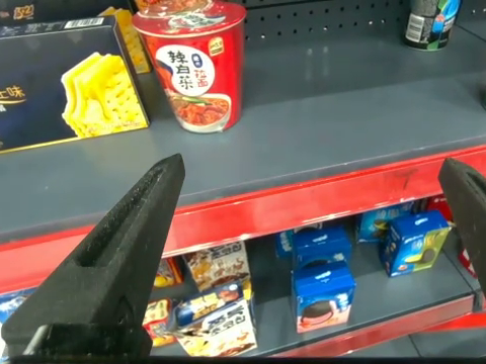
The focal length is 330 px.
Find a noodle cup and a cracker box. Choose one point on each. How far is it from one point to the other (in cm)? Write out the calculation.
Noodle cup: at (192, 61), depth ≈ 28.1 cm
Cracker box: at (48, 86), depth ≈ 29.7 cm
Difference across the image ≈ 13.6 cm
Depth difference = 29.7 - 28.1 = 1.6 cm
Distance = √(difference across the image² + depth difference²) = √(13.6² + 1.6²) = 13.7 cm
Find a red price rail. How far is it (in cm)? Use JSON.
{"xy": [367, 187], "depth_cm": 30.3}
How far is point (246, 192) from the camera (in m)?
0.280
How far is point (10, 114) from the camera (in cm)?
30.5
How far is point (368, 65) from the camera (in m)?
0.437
